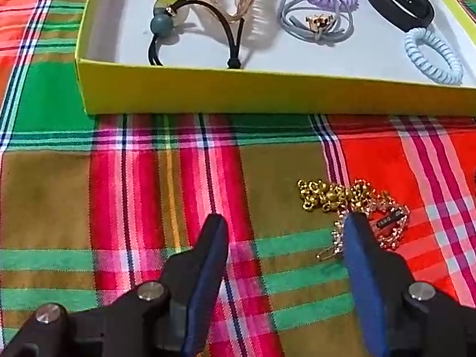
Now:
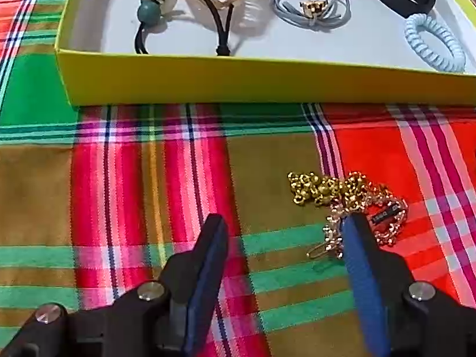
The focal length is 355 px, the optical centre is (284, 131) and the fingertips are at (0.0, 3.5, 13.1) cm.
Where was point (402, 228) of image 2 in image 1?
[405, 233]
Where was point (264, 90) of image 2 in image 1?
[274, 102]
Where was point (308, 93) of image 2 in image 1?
[314, 105]
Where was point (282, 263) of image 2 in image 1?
[292, 266]
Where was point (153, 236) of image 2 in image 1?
[170, 241]
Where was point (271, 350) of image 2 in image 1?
[283, 348]
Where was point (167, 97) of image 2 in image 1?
[181, 107]
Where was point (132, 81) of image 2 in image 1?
[147, 91]
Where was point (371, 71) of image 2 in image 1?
[374, 84]
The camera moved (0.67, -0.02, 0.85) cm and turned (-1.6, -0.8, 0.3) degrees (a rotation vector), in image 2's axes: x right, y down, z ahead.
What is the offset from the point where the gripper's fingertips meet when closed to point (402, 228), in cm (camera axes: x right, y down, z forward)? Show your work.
Same point in image 1: (405, 233)
Lens distortion: too large to triangulate
Estimated depth ≈ 15.6 cm
Right of the camera ≈ 5.6 cm
Down from the camera ≈ 4.6 cm
From the fingertips = (right, down, depth) - fingertips = (5.6, 4.6, 15.6) - (0.0, 3.5, 13.1) = (5.6, 1.1, 2.5) cm
Would closing now pinch that exact spot? no
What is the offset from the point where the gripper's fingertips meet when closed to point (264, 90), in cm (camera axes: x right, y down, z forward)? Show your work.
Same point in image 1: (274, 102)
Lens distortion: small
Corrected for the turn = (274, 102) rotated by (1.6, 0.8, -0.3) degrees = (279, 92)
Parallax in x = 279 - 264 = 15 px
Pixels from centre = 279 - 284 = -5 px
Depth = (focal length * move right - pixels from centre * move ahead) / parallax = (355 * 0.67 - (-5) * 0.85) / 15 = (237.85 - (-4.25)) / 15 = 242.1 / 15 = 16.1 cm
Right of the camera = (x - centre x) * depth / focal length = (264 - 284) * 16.1 / 355 = -0.9 cm
Down from the camera = (y - centre y) * depth / focal length = (90 - 131) * 16.1 / 355 = -1.9 cm
From the fingertips = (right, down, depth) - fingertips = (-0.9, -1.9, 16.1) - (0.0, 3.5, 13.1) = (-0.9, -5.4, 3.0) cm
Would closing now pinch that exact spot? no
